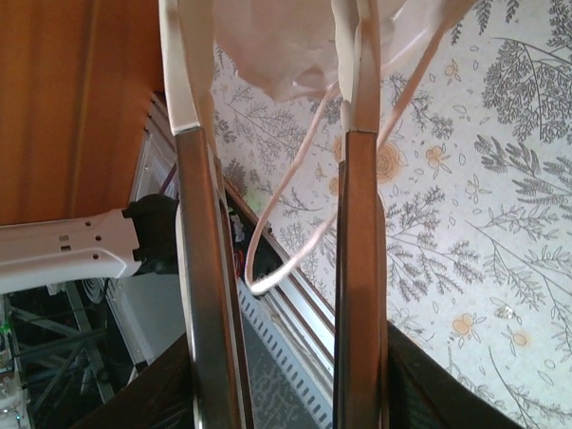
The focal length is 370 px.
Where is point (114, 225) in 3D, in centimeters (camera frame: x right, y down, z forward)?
(-17.6, 1.1, 37.6)

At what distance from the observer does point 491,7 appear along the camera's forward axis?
0.859 ft

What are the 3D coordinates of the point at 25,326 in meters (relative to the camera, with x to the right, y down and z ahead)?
(-2.384, 1.018, 3.317)

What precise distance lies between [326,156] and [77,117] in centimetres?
45.5

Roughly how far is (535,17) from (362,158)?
24.8 cm

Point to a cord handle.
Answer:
(294, 165)

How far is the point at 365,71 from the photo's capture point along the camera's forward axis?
3.48 inches

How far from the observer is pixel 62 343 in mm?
3331

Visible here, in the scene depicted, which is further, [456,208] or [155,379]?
[456,208]

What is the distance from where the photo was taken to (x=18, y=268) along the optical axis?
12.59 inches

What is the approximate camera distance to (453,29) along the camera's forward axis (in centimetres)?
28.0

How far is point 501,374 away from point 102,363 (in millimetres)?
3847

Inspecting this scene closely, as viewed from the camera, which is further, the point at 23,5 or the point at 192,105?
the point at 23,5

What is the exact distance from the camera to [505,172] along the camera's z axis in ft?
0.873

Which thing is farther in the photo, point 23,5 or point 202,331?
point 23,5

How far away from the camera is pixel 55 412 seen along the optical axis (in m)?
3.141

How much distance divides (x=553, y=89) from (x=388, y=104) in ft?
0.403

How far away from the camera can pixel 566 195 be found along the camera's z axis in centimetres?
24.1
